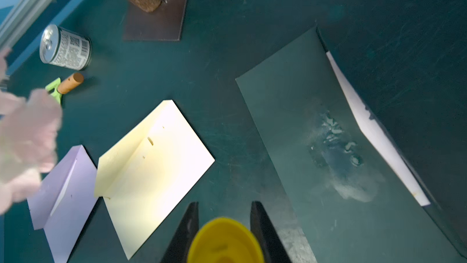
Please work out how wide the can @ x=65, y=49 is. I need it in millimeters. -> It's about 70 mm across.
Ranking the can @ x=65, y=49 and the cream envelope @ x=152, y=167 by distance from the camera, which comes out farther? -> My answer is the can.
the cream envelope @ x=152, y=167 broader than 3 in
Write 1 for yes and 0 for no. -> 1
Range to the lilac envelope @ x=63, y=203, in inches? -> Looks like 16.5 in.
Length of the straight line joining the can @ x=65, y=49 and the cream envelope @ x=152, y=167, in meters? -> That's roughly 0.292 m.
